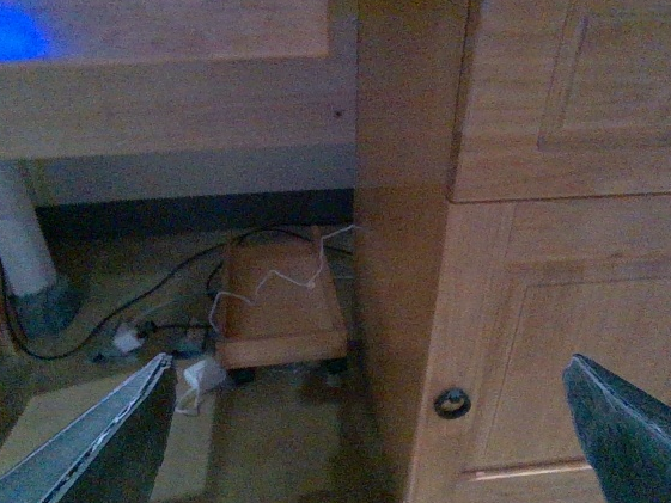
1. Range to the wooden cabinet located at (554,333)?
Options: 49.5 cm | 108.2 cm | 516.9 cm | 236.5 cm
49.5 cm
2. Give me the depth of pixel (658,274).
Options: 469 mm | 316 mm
469 mm
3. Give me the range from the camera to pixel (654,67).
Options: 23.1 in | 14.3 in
14.3 in
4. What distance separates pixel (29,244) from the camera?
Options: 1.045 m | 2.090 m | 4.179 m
1.045 m
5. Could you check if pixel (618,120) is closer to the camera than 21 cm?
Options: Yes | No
No
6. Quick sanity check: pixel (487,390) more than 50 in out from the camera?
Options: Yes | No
No
